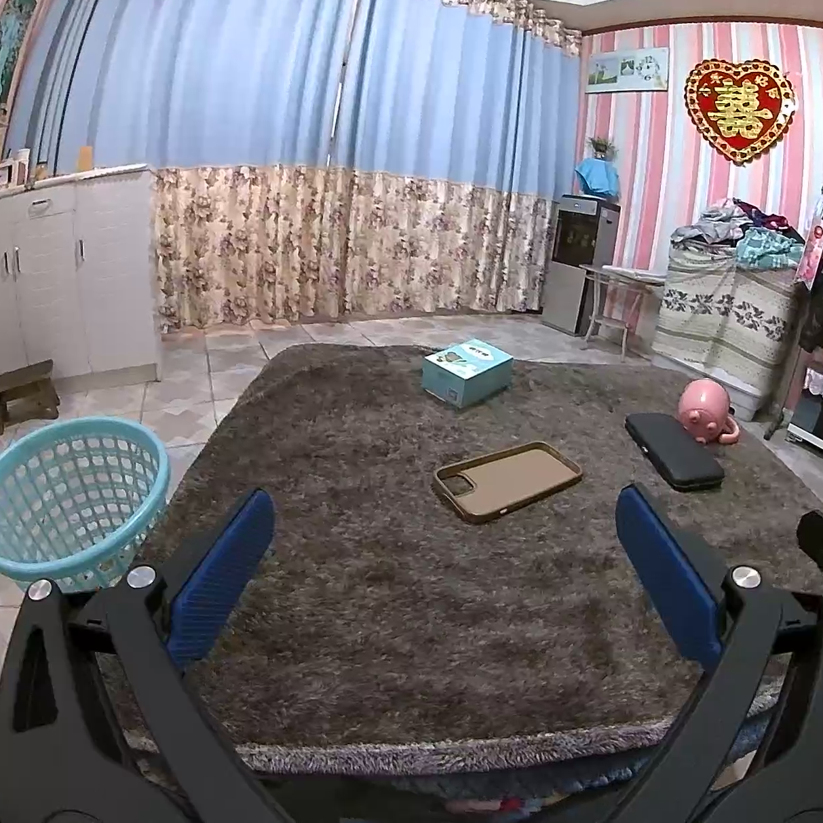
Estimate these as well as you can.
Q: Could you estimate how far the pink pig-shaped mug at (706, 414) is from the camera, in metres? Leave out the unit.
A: 0.482
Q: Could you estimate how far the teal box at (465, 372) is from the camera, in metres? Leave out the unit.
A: 0.529
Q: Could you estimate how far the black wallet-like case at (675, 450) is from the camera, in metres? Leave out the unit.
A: 0.448
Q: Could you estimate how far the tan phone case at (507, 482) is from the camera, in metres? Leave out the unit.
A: 0.398
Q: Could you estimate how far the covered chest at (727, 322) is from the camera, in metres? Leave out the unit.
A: 1.845
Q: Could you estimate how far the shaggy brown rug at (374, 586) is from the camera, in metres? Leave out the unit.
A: 0.266
